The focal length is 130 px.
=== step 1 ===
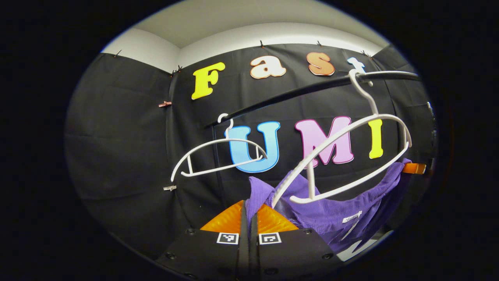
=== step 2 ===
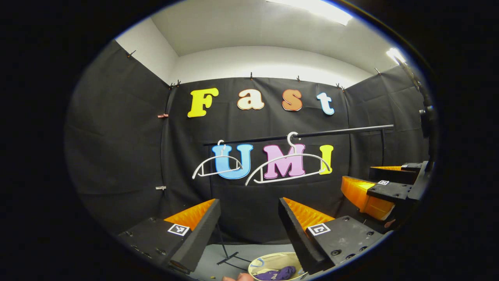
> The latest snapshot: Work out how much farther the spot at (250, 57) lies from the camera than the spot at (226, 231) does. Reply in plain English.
The front-to-back separation from the spot at (226, 231) back to the spot at (250, 57) is 586 millimeters.
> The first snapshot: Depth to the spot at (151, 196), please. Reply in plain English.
The depth of the spot at (151, 196) is 553 millimeters.
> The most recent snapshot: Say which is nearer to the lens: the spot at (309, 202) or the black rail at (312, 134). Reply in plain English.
Of the black rail at (312, 134) and the spot at (309, 202), the one nearer the lens is the black rail at (312, 134).
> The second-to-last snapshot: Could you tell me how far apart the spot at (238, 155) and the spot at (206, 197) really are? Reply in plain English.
Measured in 3D, the distance from the spot at (238, 155) to the spot at (206, 197) is 430 millimeters.
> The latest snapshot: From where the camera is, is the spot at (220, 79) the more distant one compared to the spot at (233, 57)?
No.
